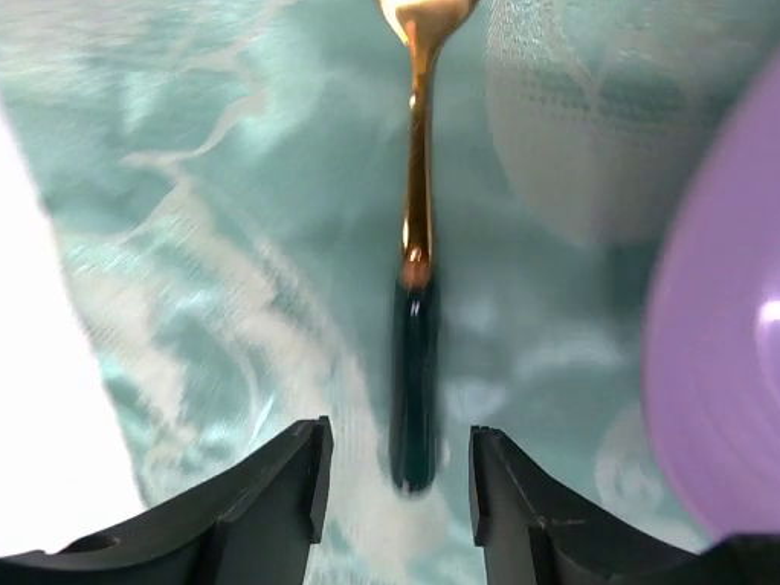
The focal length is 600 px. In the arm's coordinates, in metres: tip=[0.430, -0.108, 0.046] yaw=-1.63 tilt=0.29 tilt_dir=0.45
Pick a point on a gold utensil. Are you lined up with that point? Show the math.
Gold utensil: pixel (417, 289)
Going straight down, the gripper lands at: (412, 374)
Gap right in the image ≈ 0.002 m
Gap up in the image ≈ 0.028 m
Image right, in the arm's axes = (cos(yaw), sin(yaw)) = (cos(-1.63), sin(-1.63)) = (-0.059, -0.998)
Image up, in the arm's axes = (-sin(yaw), cos(yaw)) = (0.998, -0.059)
Move = gap right × image right + gap up × image up = 0.002 × (-0.059, -0.998) + 0.028 × (0.998, -0.059) = (0.028, -0.004) m
Goal = tip + move = (0.430, -0.108) + (0.028, -0.004) = (0.458, -0.112) m
Distance to move = √(0.028² + (-0.004)²) = 0.028 m
Lined up (within 0.02 m)? 0.028 ≥ 0.02, so no
